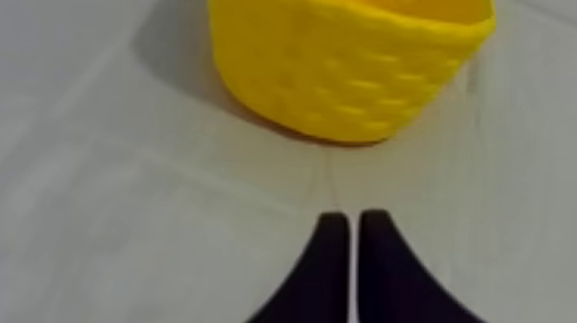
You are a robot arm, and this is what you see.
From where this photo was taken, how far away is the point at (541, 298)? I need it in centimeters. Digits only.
36.2
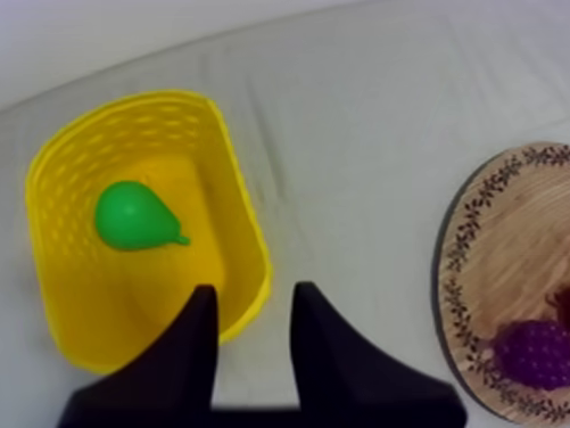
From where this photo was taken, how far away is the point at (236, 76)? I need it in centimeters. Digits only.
51.4
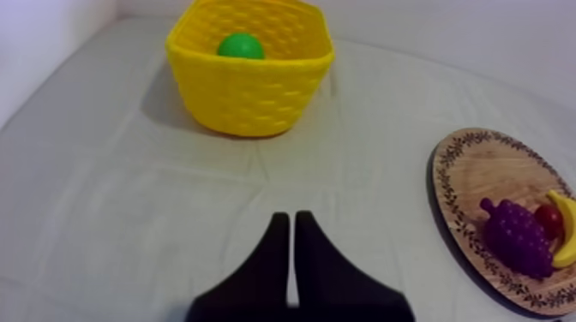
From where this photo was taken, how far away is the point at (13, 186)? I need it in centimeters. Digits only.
31.0
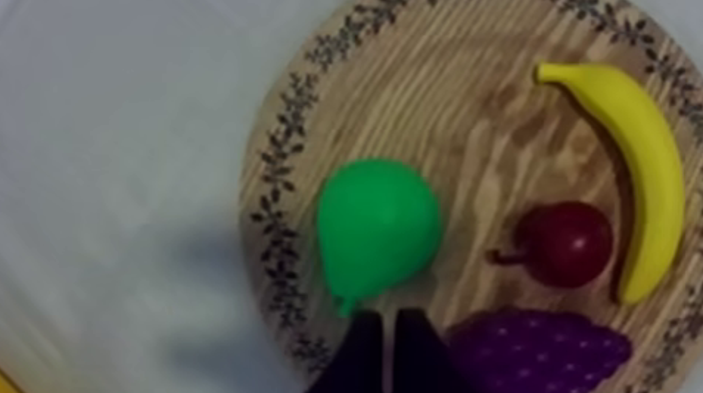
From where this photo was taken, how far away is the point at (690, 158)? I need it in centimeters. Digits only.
33.3
